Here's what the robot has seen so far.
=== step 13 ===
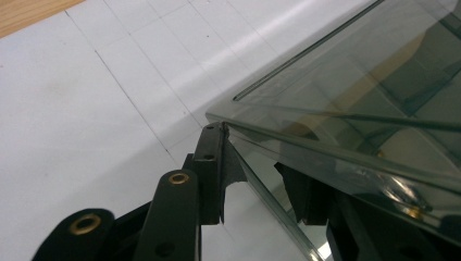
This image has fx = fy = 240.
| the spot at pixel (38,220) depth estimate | 14.8 cm |
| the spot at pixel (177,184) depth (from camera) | 7.0 cm |
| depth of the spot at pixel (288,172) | 8.8 cm |
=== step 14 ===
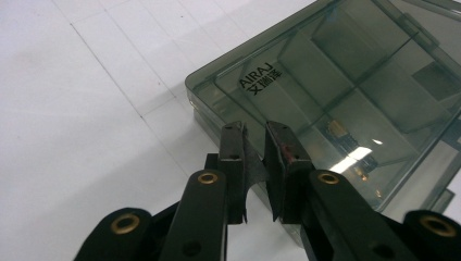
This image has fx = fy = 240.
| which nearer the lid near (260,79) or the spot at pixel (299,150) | the spot at pixel (299,150) |
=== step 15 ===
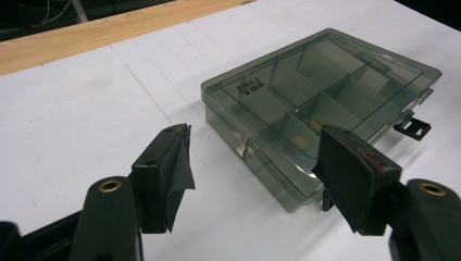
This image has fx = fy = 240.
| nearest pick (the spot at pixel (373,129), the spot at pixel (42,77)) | the spot at pixel (373,129) |
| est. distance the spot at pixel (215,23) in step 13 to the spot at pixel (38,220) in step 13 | 19.5 cm |
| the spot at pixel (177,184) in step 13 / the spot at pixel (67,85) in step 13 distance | 16.2 cm |
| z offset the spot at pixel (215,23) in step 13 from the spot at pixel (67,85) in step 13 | 2.9 cm |
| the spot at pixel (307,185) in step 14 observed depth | 7.3 cm |
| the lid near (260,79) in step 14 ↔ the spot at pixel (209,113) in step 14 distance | 4.2 cm |
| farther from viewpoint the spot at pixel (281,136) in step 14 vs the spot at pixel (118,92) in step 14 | the spot at pixel (118,92) in step 14 |
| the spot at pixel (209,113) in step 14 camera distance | 14.8 cm |
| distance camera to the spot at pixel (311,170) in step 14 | 7.8 cm |
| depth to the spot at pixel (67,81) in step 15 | 26.5 cm |
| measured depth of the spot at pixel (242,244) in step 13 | 15.4 cm |
